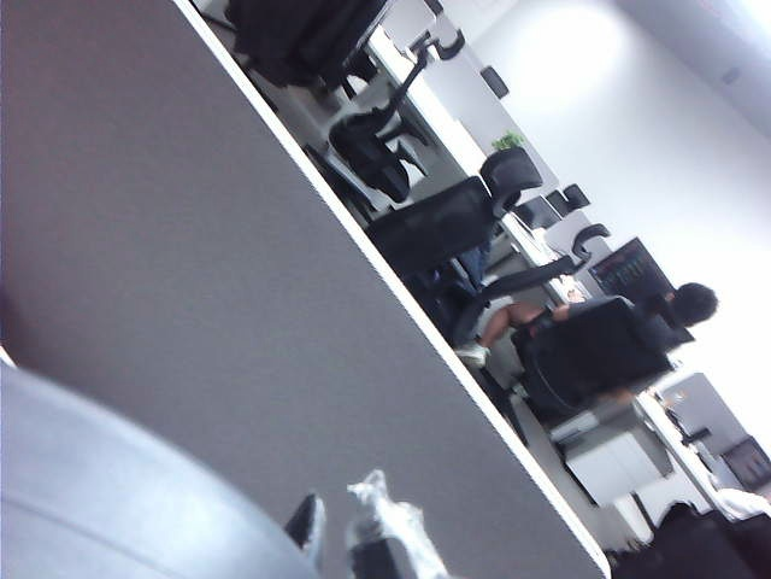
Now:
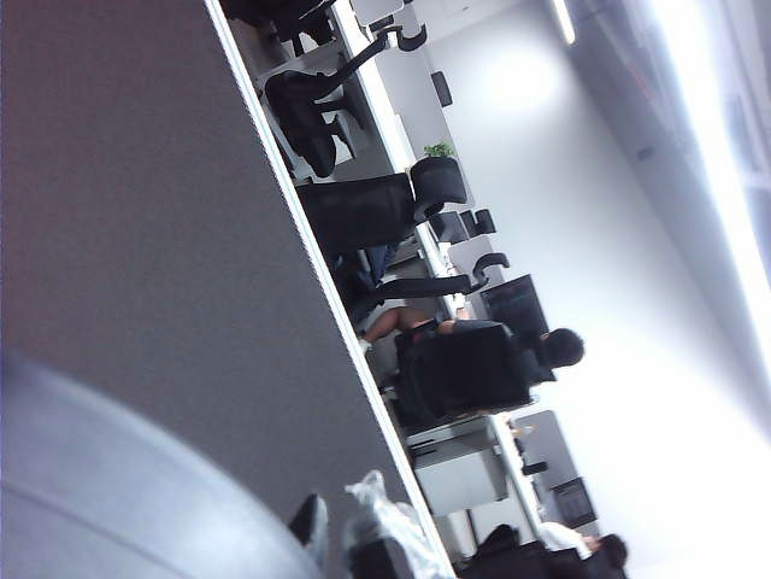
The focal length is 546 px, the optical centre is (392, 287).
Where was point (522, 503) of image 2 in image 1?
[690, 476]
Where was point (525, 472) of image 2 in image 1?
[687, 443]
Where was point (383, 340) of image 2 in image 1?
[499, 342]
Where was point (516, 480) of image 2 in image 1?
[679, 454]
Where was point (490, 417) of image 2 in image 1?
[634, 395]
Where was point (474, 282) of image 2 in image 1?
[577, 261]
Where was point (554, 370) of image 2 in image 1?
[690, 330]
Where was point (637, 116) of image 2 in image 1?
[710, 42]
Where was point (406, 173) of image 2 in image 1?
[477, 174]
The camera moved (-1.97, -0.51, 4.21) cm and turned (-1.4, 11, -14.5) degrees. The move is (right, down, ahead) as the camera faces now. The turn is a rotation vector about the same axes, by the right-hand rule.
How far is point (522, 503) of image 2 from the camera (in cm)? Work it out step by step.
In image 1: (690, 476)
Lens distortion: small
Without the rotation = (690, 476) rotated by (1.4, -11, 14.5) degrees = (516, 499)
Shift in x = 516 − 522 = -6 px, too small to triangulate
Depth by eye ≈ 362.0 cm
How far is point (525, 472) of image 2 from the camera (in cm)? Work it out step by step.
In image 1: (687, 443)
Lens distortion: small
Without the rotation = (687, 443) rotated by (1.4, -11, 14.5) degrees = (521, 469)
Shift in x = 521 − 525 = -4 px, too small to triangulate
Depth by eye ≈ 391.4 cm
